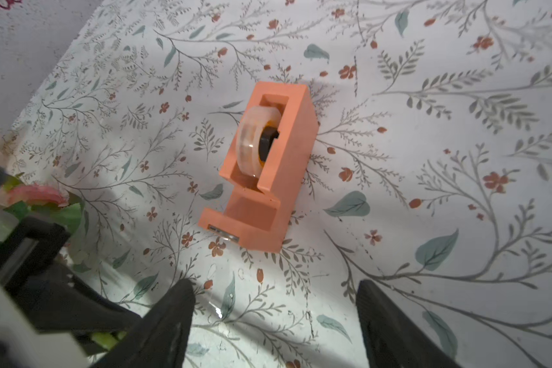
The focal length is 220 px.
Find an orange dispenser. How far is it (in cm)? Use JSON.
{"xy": [268, 154], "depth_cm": 14.7}
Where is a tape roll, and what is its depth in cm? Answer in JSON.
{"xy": [259, 117], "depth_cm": 14.6}
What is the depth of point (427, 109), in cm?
18.0
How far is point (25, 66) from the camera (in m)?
0.482
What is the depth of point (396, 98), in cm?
19.2
